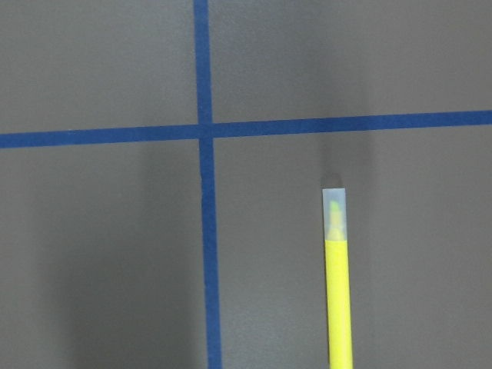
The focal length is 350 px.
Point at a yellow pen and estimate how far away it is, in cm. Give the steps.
Location: (334, 196)
Edge pixels: (325, 279), (348, 278)
Apparent size = √((348 - 325)² + (279 - 278)²) = 23 px
Physical size ≈ 1.5 cm
Distance = focal length × physical size / apparent size = 350 × 1.5 / 23 = 22.8 cm
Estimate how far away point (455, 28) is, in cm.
24.9
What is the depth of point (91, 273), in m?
0.251
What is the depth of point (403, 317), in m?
0.255
